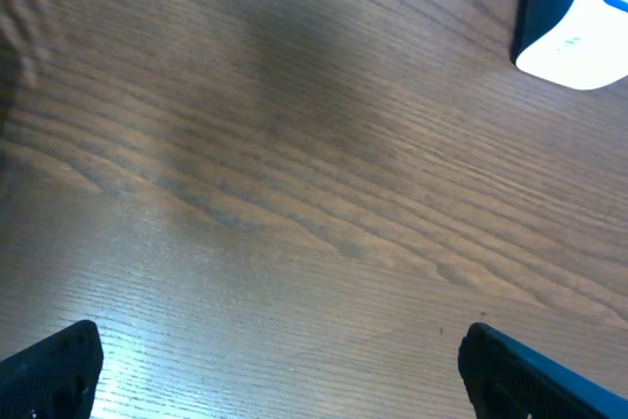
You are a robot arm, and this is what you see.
Where is the white barcode scanner left-right relative to the gripper fingers, and how far? Answer in a sentence.
I'd say 21.9 cm right.
Determine the axial distance between the fingertips and the white barcode scanner. Tell me briefly.
Approximately 22.7 cm.
